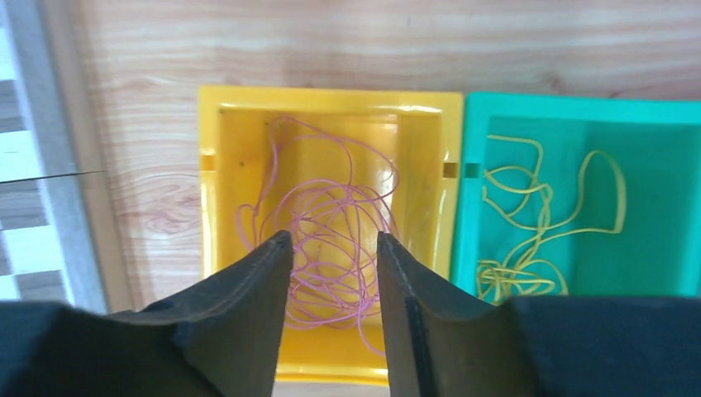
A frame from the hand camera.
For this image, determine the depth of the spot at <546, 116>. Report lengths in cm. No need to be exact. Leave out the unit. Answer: 16
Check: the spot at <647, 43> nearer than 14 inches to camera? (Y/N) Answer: Y
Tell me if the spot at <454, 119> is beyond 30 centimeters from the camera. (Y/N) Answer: N
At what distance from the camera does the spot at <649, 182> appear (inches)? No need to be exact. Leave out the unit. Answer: 7
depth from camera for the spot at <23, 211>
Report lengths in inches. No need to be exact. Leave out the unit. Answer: 9
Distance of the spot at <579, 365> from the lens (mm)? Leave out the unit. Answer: 29
